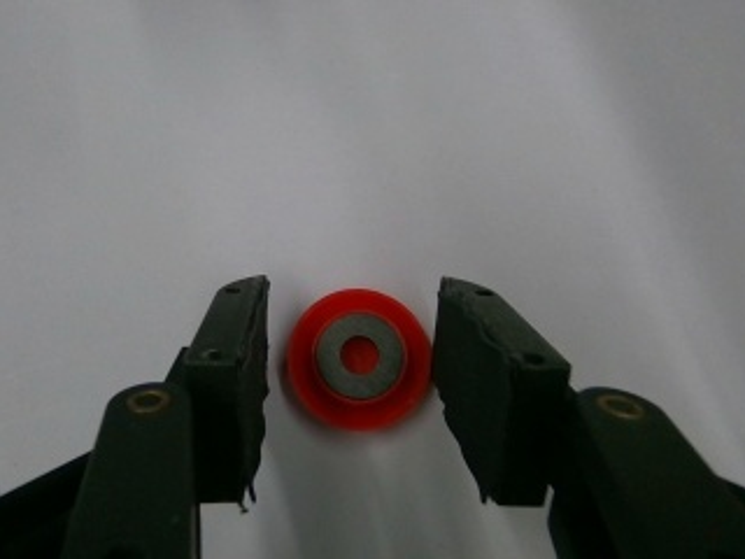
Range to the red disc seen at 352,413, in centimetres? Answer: 10.1 centimetres.
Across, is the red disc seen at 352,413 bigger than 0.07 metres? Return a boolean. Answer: False
